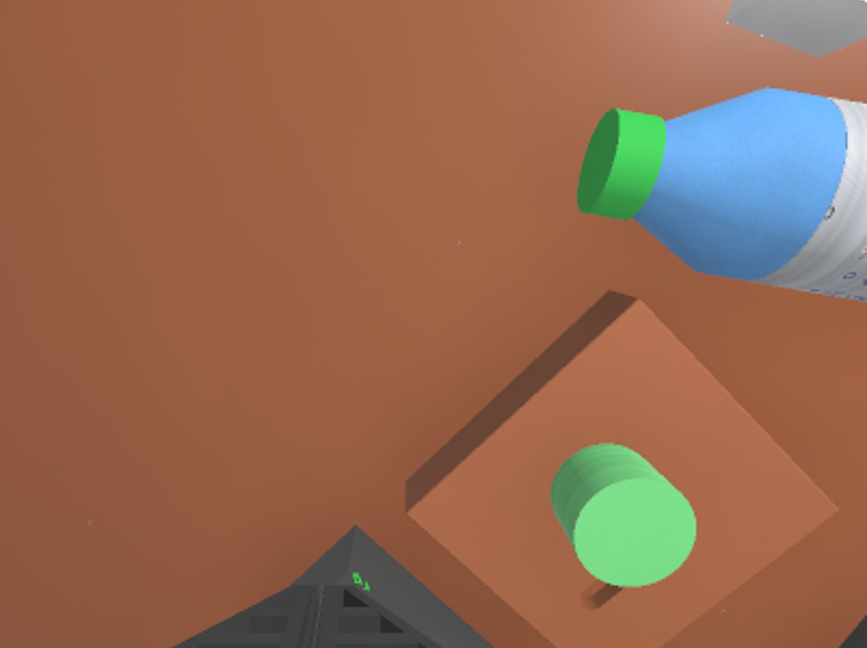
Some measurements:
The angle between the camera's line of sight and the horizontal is 80 degrees.
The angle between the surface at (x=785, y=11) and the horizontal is 90 degrees.
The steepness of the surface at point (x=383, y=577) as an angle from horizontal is 90 degrees.
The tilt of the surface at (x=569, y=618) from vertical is 90 degrees.
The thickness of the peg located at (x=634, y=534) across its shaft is 36 mm.
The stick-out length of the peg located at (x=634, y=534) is 27 mm.
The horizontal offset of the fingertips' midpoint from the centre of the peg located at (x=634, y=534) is 87 mm.
